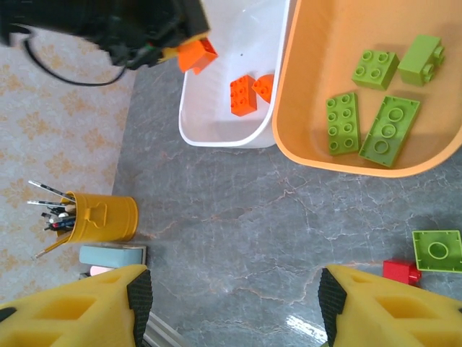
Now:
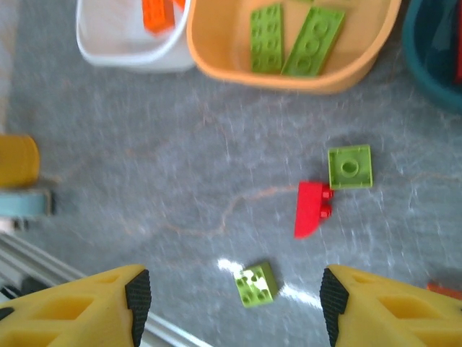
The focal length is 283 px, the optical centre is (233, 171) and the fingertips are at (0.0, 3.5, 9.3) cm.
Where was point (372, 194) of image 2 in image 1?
out of view
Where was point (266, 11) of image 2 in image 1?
[341, 98]
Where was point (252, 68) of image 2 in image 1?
[330, 148]
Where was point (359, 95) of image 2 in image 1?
[443, 174]
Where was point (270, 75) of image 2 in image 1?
[347, 158]
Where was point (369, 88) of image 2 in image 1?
[453, 169]
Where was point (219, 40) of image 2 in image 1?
[298, 124]
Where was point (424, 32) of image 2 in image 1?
out of view
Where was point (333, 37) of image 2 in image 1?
[410, 123]
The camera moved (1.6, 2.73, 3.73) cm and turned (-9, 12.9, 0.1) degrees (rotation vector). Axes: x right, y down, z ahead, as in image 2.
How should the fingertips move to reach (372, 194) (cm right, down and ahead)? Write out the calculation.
Match in image 1: out of view, so can't triangulate
Estimated depth ~ 23.5 cm
Right of the camera = (x - centre x) * depth / focal length = (372 - 233) * 23.5 / 283 = 11.5 cm
Down from the camera = (y - centre y) * depth / focal length = (194 - 171) * 23.5 / 283 = 1.9 cm
Offset = (right, down, depth) - fingertips = (11.5, 1.9, 23.5) - (0.0, 3.5, 9.3) = (11.5, -1.6, 14.2) cm
Between the fingers? no
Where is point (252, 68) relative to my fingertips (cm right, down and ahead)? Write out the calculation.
Match in image 1: (330, 148)
Lens distortion: small
Without the rotation = (330, 148) rotated by (9, -12.9, -0.1) degrees = (264, 104)
Disparity in y = 104 - 68 = 36 px
Pixels from centre = 104 - 171 = -67 px
Depth = (focal length * move down - pixels from centre * move ahead) / disparity = (283 * 2.73 - (-67) * 3.73) / 36 = (772.59 - (-249.91)) / 36 = 1022.5 / 36 = 28.4 cm
Right of the camera = (x - centre x) * depth / focal length = (252 - 233) * 28.4 / 283 = 1.9 cm
Down from the camera = (y - centre y) * depth / focal length = (68 - 171) * 28.4 / 283 = -10.3 cm
Offset = (right, down, depth) - fingertips = (1.9, -10.3, 28.4) - (0.0, 3.5, 9.3) = (1.9, -13.8, 19.1) cm
Between the fingers? no
